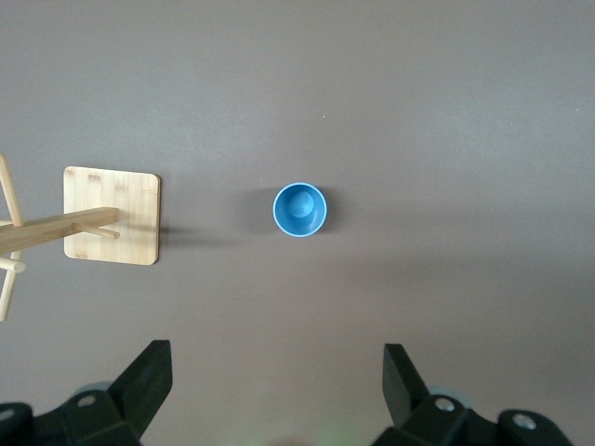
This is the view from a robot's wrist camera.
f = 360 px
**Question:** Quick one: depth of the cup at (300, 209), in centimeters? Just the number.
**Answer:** 62.4

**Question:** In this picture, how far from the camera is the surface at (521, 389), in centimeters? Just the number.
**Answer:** 67.5

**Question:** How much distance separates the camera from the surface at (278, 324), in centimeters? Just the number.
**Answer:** 65.7

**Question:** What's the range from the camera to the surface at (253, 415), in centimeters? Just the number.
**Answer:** 68.3

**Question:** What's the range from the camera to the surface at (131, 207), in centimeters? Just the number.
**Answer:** 61.6

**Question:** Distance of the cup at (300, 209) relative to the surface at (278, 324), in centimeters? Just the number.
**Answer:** 21.5

